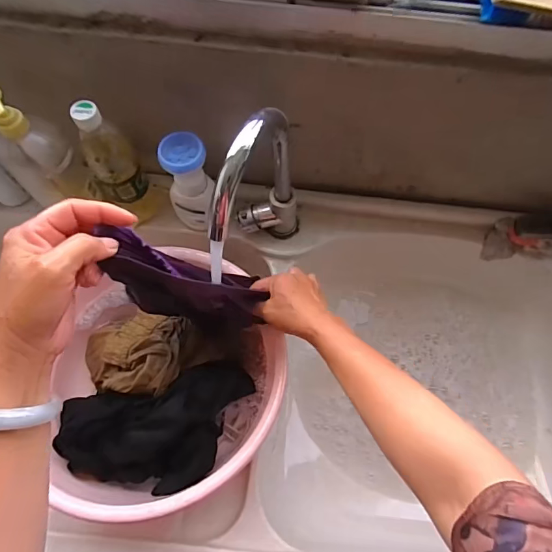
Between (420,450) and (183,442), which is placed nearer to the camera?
(420,450)

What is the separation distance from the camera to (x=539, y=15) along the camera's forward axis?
0.41m

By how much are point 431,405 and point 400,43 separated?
0.39 m

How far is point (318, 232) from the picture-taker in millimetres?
723

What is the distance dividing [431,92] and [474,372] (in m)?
0.50

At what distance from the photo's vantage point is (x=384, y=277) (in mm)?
798

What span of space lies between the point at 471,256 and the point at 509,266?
0.217ft

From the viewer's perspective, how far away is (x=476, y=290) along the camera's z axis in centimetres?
77.2

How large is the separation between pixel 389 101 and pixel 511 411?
579mm

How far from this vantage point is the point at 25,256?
0.964 ft

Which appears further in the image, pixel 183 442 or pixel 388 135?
pixel 388 135

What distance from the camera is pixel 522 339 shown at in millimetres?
751

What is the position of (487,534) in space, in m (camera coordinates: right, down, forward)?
(0.142, 0.172, 0.274)

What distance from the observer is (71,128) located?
59.1 centimetres

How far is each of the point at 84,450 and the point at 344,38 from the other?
613 millimetres

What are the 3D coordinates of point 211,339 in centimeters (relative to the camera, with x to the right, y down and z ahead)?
(-9.5, 9.4, 62.8)

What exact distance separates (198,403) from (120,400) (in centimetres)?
11.3

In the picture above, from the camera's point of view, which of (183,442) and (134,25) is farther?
(183,442)

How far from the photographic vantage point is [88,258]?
1.000 feet

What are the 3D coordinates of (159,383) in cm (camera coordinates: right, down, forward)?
(-15.8, 14.6, 58.1)

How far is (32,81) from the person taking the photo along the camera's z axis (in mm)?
541

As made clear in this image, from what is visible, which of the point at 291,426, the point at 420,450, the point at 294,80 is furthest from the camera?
the point at 291,426

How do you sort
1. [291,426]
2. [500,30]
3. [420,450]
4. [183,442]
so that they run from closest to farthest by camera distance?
[420,450], [500,30], [183,442], [291,426]
